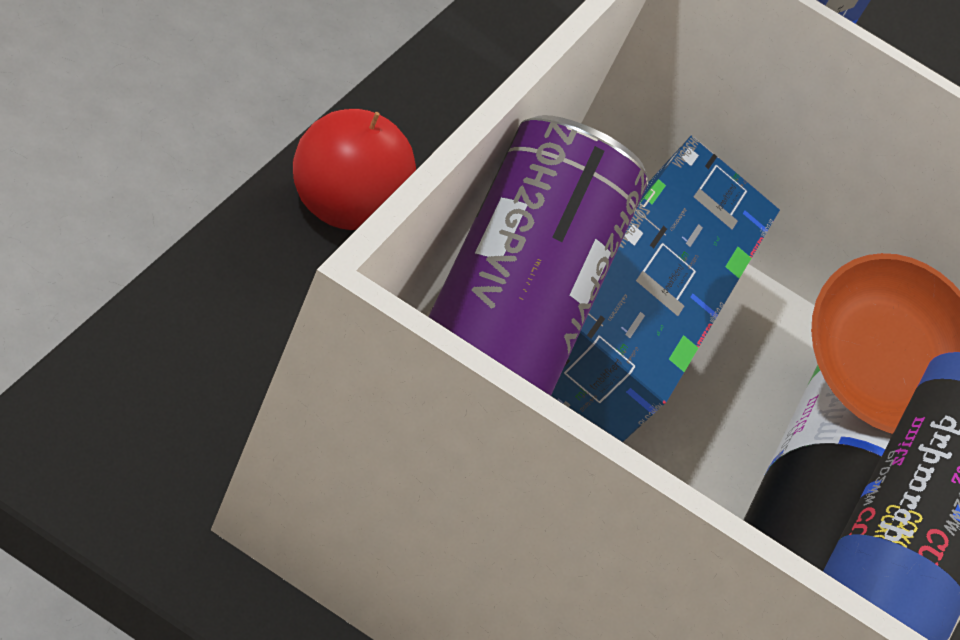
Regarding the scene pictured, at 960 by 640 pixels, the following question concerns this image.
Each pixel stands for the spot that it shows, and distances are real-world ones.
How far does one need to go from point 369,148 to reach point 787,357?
0.924 feet

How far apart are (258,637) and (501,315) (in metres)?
0.173

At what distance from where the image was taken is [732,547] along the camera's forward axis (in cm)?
56.4

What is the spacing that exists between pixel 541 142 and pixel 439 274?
0.114 meters

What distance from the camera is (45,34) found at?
6.896 ft

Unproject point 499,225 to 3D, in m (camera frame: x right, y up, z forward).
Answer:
(0.009, 0.042, 0.697)

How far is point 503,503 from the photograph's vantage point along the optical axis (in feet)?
1.977

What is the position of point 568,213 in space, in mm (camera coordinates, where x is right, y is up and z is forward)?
(39, 47, 692)

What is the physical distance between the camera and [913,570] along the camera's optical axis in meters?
0.632

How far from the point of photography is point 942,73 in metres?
1.232

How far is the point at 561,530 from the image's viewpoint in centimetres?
59.7

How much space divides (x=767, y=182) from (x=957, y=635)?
0.300m

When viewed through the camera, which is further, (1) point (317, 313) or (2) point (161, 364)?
(2) point (161, 364)

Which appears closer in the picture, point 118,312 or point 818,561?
point 818,561

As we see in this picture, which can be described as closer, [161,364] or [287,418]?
[287,418]

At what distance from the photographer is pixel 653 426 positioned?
83.5 cm

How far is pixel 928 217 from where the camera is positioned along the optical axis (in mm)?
894
